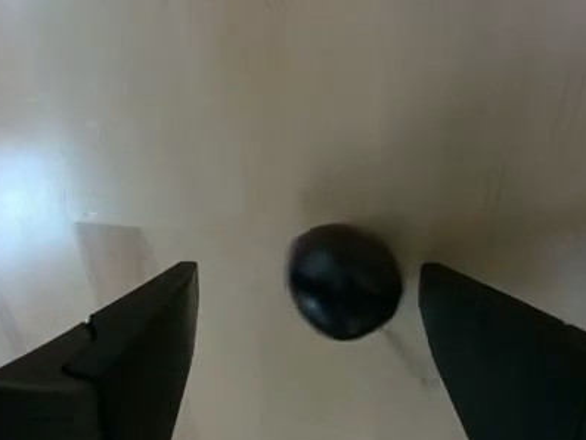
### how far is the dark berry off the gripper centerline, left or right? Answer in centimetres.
right 0.7 cm

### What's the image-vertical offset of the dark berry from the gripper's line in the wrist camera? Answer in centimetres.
up 0.1 cm

